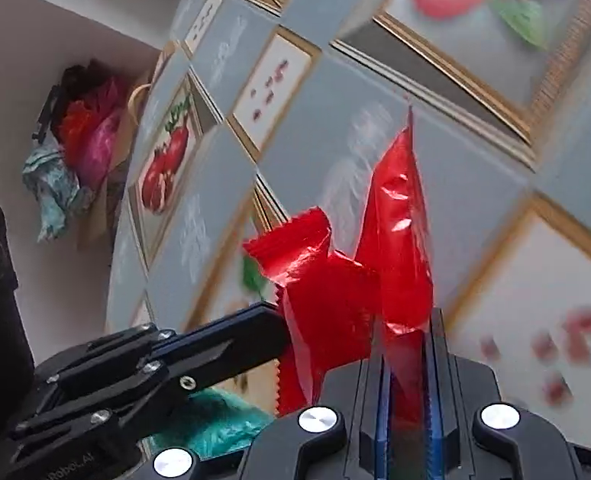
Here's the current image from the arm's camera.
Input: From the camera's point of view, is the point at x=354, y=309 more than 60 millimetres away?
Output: yes
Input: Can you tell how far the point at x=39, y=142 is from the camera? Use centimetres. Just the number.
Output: 122.2
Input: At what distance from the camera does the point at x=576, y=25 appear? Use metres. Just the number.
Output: 0.111
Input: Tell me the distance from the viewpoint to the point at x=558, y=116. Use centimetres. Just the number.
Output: 11.2
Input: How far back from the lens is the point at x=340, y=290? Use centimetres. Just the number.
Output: 13.0
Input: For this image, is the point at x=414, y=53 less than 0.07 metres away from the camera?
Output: no
